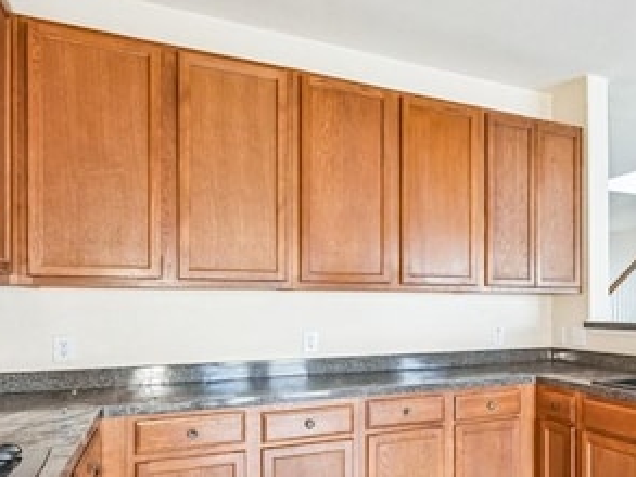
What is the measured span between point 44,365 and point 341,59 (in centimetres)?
207

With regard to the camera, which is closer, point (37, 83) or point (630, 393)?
point (630, 393)

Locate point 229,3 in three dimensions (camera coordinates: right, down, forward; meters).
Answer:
(-0.36, -1.04, 2.92)

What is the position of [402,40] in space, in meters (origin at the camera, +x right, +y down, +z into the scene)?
(0.48, -1.01, 3.12)

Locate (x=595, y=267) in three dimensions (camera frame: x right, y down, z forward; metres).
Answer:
(1.72, 0.17, 3.28)

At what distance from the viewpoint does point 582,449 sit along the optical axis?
2.40m

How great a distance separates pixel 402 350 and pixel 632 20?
2055mm

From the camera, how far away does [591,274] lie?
3255mm

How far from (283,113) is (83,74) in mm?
781

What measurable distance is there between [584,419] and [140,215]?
2159 millimetres

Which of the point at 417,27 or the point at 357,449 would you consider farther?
the point at 417,27

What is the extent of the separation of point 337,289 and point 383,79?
128cm

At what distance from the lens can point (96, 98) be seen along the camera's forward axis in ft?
8.54

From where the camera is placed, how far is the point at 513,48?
10.2 feet

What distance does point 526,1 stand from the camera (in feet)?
8.68

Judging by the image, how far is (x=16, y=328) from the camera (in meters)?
2.68

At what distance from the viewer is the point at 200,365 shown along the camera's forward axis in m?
2.84

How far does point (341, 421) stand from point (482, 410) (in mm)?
746

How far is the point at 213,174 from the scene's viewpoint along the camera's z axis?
8.79ft

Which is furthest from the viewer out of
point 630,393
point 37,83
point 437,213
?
point 437,213

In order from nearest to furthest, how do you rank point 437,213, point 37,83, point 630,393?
point 630,393, point 37,83, point 437,213

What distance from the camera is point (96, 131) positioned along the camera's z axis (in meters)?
2.59

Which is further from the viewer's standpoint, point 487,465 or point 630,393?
point 487,465
